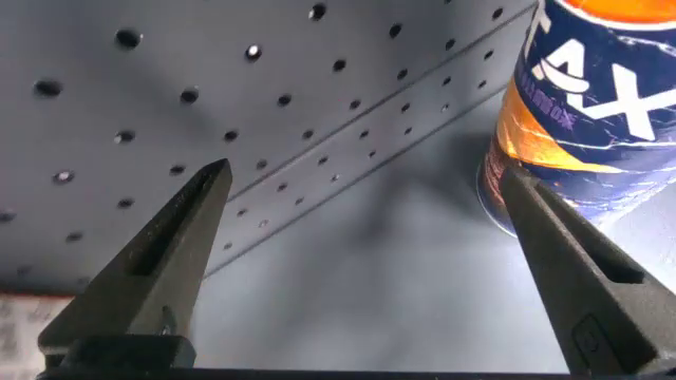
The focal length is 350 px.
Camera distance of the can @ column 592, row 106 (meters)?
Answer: About 0.095 m from the camera.
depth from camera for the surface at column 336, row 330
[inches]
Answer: 7.3 in or so.
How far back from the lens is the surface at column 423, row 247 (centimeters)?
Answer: Close to 19.1 cm.
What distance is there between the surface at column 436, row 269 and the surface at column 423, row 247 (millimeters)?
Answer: I'd say 14 mm.
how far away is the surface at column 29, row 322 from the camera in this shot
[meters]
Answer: 0.132 m.
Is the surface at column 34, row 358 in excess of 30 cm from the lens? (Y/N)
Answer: N
